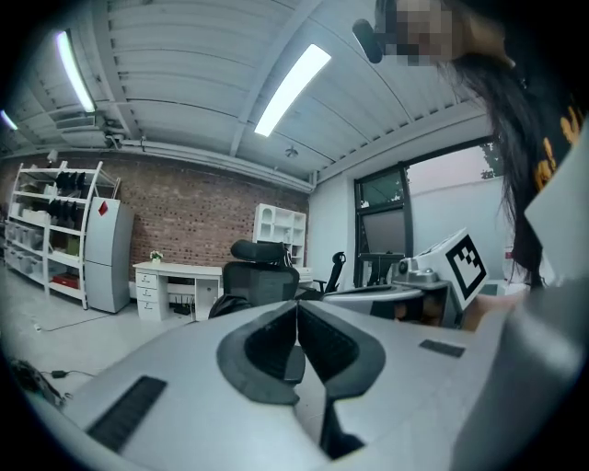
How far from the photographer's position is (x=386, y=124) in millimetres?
1378

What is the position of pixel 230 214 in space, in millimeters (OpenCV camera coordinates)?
(-1119, -339, 2299)

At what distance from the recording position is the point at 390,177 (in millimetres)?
1901

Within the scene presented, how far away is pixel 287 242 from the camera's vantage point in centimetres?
265.4

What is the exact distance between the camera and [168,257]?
5.661ft

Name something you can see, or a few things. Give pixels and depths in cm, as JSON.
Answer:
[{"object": "chair", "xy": [258, 276], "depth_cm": 87.5}]

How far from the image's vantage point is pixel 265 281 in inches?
33.72

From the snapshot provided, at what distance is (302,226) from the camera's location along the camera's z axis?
275.5cm

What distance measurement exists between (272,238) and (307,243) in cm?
81.7

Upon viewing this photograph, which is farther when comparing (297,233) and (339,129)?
(297,233)

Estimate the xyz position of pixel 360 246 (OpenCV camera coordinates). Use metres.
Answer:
(1.151, 0.211, 2.279)

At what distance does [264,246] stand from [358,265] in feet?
6.488

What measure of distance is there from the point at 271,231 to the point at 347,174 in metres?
1.692

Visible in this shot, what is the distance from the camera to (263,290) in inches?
32.86

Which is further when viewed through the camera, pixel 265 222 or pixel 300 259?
pixel 300 259

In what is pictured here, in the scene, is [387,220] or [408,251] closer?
[408,251]

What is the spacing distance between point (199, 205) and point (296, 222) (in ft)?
5.927

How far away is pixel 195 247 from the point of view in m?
1.968
